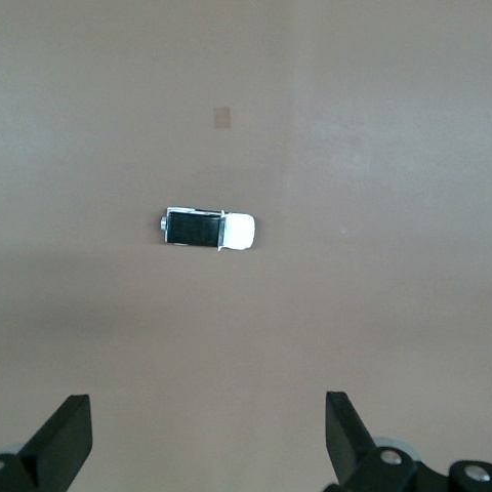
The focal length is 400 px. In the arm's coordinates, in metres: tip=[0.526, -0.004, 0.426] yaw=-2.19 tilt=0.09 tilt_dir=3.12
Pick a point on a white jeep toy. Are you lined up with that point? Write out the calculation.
White jeep toy: pixel (208, 230)
Where the gripper would land: (213, 245)
Error right in the picture ≈ -0.007 m
Error up in the picture ≈ 0.028 m
Picture right, in the arm's axes = (cos(yaw), sin(yaw)) = (cos(-2.19), sin(-2.19)) = (-0.580, -0.814)
Picture up, in the arm's axes = (-sin(yaw), cos(yaw)) = (0.814, -0.580)
Move = error right × picture right + error up × picture up = -0.007 × (-0.580, -0.814) + 0.028 × (0.814, -0.580) = (0.027, -0.011) m
Target = tip + move = (0.526, -0.004) + (0.027, -0.011) = (0.553, -0.015) m
Distance to move = √(0.027² + (-0.011)²) = 0.029 m
Lined up (within 0.02 m)? 0.029 ≥ 0.02, so no
